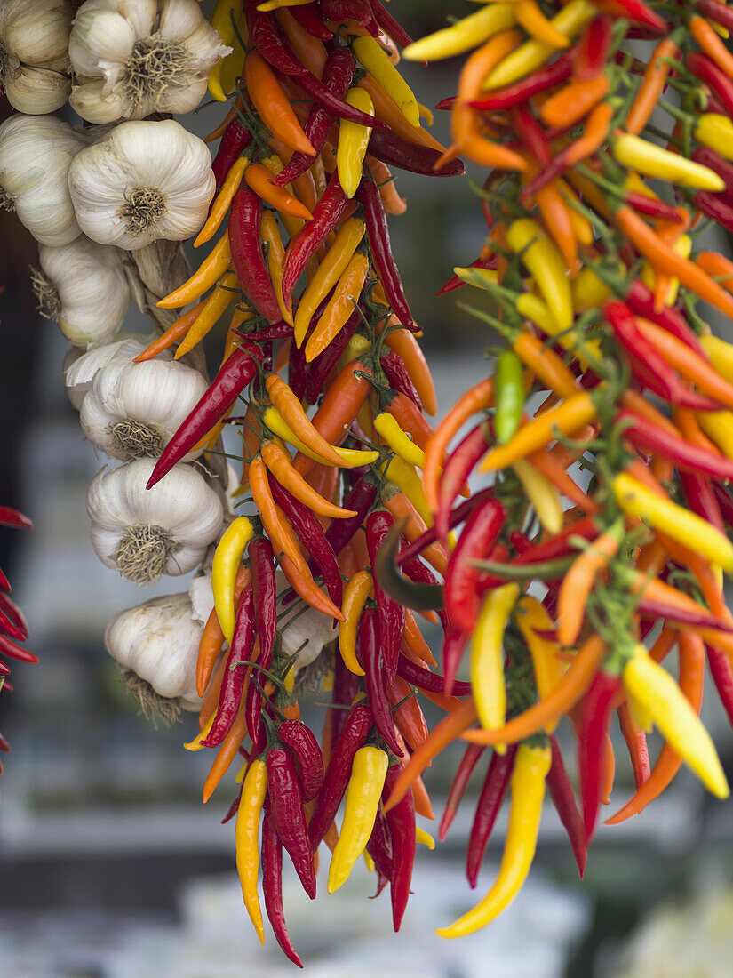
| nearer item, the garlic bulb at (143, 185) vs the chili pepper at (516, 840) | the chili pepper |
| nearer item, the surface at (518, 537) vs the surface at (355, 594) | the surface at (518, 537) |
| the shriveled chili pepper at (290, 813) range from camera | 57 cm |
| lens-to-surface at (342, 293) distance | 58 cm |
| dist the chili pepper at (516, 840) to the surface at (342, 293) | 24 cm |
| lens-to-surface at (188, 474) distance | 61 cm |
